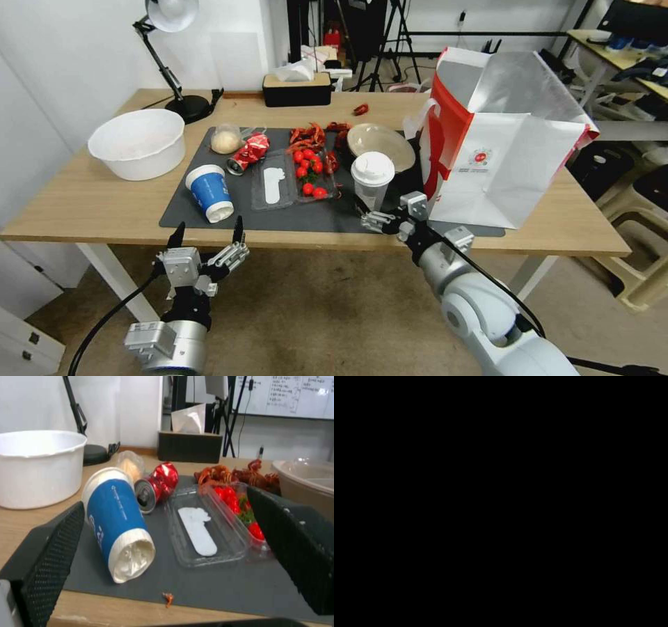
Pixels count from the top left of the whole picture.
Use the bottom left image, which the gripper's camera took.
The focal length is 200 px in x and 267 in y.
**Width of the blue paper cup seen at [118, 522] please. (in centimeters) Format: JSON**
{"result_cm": 6.7}

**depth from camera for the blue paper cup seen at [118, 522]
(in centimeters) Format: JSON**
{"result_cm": 24.6}

